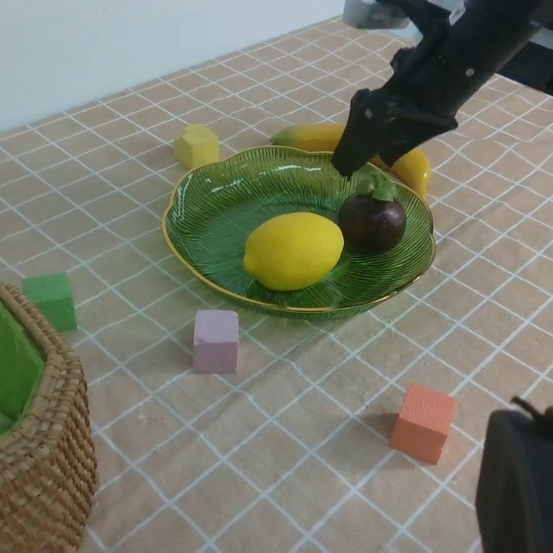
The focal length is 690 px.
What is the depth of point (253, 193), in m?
0.719
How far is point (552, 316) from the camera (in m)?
0.633
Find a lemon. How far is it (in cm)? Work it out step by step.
Pixel: (293, 246)
Opposite edges: (243, 261), (343, 241)
Apparent size = √((343 - 243)² + (261 - 241)²) = 102 px
Real size ≈ 8.8 cm
Depth = focal length × real size / apparent size = 690 × 8.8 / 102 = 59.5 cm
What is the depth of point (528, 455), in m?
0.095
